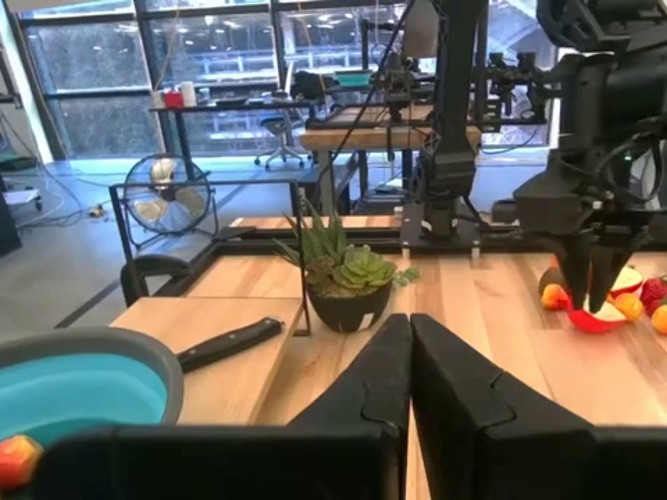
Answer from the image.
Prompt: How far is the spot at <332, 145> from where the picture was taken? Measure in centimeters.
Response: It's roughly 189.6 centimeters from the lens.

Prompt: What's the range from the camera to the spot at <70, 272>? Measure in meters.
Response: Roughly 2.822 meters from the viewpoint.

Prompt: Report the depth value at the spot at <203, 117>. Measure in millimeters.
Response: Roughly 3981 millimeters.

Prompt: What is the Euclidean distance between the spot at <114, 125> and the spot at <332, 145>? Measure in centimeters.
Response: Just about 343.0 centimeters.

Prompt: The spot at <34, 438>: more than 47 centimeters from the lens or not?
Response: no

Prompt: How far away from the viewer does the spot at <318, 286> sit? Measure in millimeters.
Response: The depth is 505 millimeters.

